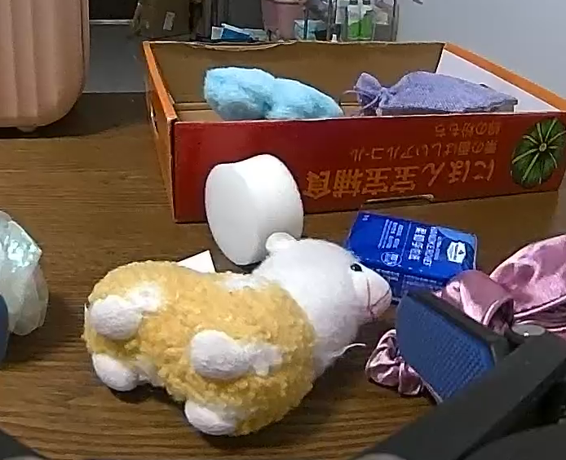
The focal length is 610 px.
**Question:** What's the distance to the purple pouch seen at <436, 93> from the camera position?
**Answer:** The purple pouch seen at <436, 93> appears at a camera distance of 43.3 centimetres.

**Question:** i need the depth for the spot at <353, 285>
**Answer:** From the viewpoint of this photo, the spot at <353, 285> is 26.4 centimetres away.

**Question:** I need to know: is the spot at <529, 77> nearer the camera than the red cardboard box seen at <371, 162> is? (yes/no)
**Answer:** No.

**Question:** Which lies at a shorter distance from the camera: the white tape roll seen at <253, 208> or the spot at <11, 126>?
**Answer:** Comparing how far the white tape roll seen at <253, 208> and the spot at <11, 126> are from the camera, the nearer is the white tape roll seen at <253, 208>.

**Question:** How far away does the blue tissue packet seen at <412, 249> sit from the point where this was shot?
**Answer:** In this image, the depth of the blue tissue packet seen at <412, 249> is roughly 33.5 centimetres.

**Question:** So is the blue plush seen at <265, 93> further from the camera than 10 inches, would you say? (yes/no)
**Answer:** Yes.

